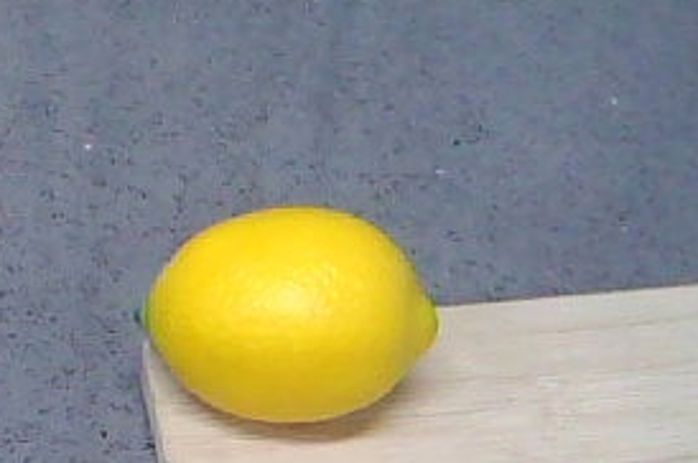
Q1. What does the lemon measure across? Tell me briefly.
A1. My estimate is 0.075 m.

